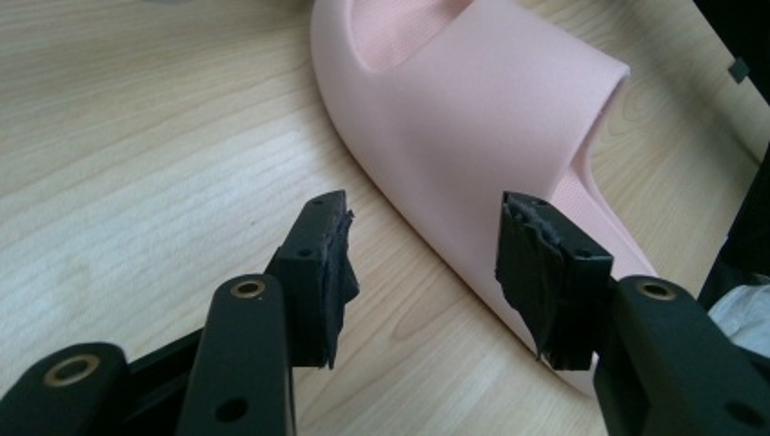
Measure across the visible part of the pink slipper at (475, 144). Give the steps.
Actual size ≈ 10.4 cm
Endpoints: (399, 210), (589, 47)
Size in pixels = √((589 - 399)² + (210 - 47)²) = 250 px
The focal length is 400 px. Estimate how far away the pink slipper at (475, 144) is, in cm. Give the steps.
Depth = focal length · actual size / size in pixels = 400 · 10.4 / 250 = 16.6 cm
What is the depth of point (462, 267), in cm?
18.0
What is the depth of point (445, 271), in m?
0.190
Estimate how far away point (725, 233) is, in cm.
31.7
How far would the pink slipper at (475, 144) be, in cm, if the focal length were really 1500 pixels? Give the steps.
Depth = focal length · actual size / size in pixels = 1500 · 10.4 / 250 = 62.4 cm
